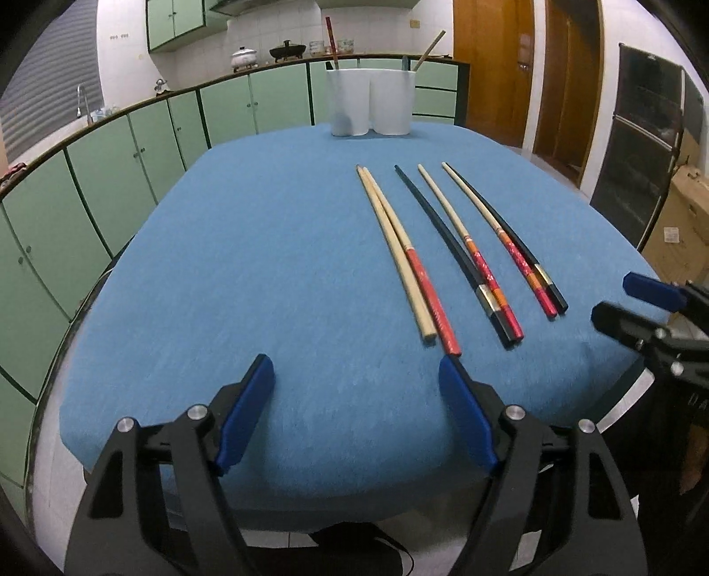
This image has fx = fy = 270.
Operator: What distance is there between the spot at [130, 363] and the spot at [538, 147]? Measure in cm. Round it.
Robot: 328 centimeters
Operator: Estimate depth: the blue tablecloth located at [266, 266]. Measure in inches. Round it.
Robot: 7 inches
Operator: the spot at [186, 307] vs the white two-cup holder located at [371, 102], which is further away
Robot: The white two-cup holder located at [371, 102]
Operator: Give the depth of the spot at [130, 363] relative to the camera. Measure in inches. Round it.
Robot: 5 inches
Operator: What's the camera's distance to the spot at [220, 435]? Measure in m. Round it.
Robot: 0.07 meters
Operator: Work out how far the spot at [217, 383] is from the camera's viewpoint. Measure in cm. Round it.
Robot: 12 centimeters
